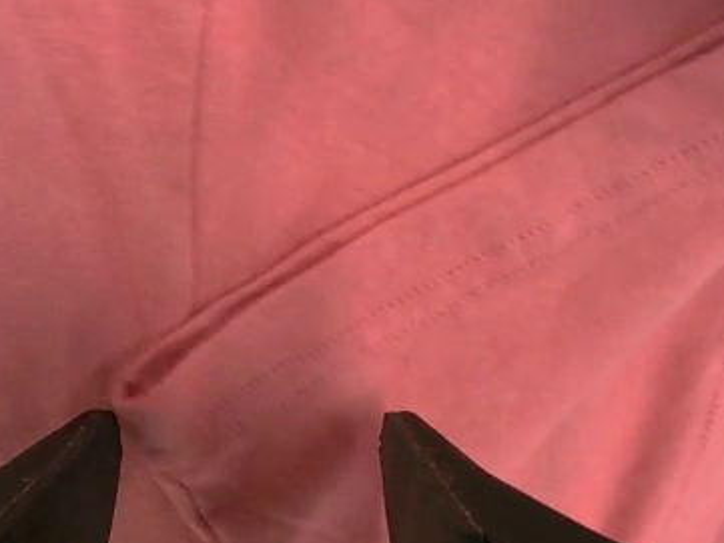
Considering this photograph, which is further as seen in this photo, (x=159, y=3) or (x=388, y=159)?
(x=388, y=159)

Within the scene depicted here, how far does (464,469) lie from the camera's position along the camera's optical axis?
108 millimetres

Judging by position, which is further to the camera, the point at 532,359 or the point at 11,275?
the point at 532,359

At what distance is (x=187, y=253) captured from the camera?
0.14 metres

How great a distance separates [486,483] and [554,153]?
0.08 meters

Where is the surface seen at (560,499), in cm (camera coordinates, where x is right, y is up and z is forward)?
(4.8, -5.5, 19.0)

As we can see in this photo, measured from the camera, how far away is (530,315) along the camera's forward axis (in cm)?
16.7

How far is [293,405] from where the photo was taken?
153 millimetres

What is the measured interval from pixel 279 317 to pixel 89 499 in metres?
0.05

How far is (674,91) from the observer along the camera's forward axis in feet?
0.55

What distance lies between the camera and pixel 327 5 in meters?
0.14

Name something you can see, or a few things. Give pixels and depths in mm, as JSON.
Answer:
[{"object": "cloth", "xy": [434, 93], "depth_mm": 155}]

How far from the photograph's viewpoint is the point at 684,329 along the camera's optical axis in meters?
0.19

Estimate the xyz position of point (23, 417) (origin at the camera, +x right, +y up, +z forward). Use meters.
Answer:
(-0.064, -0.027, 0.140)

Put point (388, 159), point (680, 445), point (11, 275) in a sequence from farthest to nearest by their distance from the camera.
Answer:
1. point (680, 445)
2. point (388, 159)
3. point (11, 275)

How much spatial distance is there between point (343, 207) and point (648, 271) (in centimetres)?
6.8

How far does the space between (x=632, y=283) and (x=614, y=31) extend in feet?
0.17

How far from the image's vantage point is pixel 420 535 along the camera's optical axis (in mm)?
108
